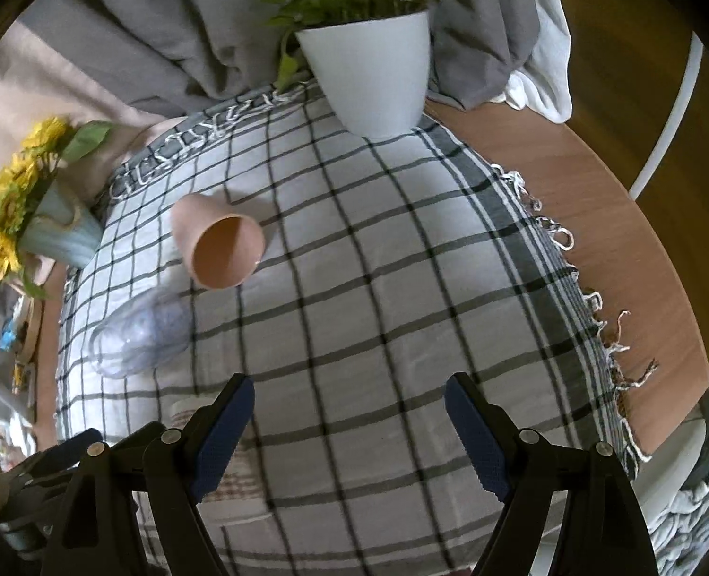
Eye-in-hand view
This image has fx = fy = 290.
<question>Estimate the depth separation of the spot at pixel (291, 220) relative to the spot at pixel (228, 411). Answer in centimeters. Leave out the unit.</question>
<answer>19</answer>
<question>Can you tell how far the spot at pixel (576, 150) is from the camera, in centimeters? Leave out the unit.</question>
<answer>26</answer>
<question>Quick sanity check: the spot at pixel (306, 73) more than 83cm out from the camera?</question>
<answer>no</answer>
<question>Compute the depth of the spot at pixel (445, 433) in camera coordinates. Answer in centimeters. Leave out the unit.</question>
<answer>18</answer>
